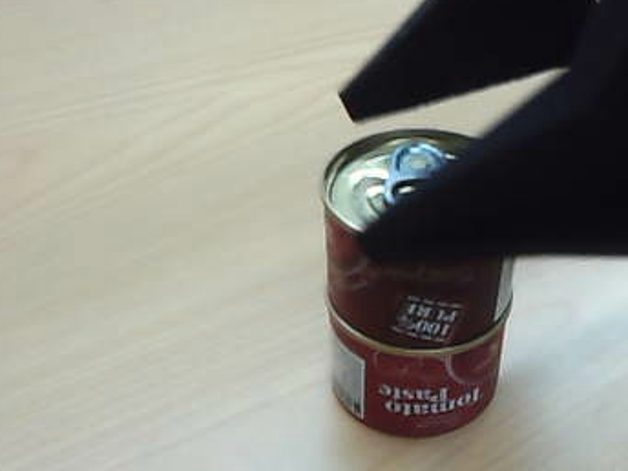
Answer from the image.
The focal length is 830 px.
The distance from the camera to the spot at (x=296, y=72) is 0.43 meters.
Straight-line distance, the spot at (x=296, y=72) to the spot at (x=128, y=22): 0.11 meters.
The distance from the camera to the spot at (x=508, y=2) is 0.23 meters.
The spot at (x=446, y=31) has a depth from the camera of 0.24 meters.
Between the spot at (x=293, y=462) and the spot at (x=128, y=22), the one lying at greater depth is the spot at (x=128, y=22).
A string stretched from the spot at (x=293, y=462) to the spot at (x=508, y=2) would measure 0.14 meters.
